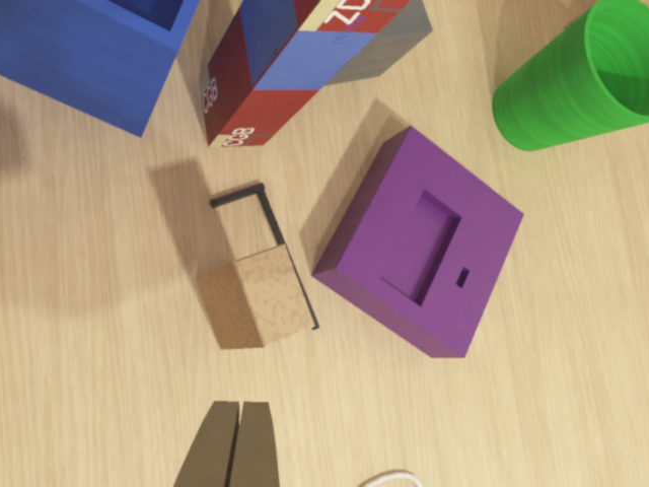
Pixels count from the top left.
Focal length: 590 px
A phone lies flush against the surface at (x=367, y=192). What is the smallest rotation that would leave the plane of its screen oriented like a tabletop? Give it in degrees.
90 deg.
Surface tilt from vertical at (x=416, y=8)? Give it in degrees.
90 deg.
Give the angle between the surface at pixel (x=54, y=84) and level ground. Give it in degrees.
90 deg.
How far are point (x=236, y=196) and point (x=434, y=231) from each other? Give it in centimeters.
11 cm.
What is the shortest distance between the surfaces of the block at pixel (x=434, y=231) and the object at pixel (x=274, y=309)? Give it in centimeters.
4 cm.
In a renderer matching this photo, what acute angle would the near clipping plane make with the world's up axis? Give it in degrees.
62 deg.
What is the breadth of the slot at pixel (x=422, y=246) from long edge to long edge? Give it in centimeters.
3 cm.
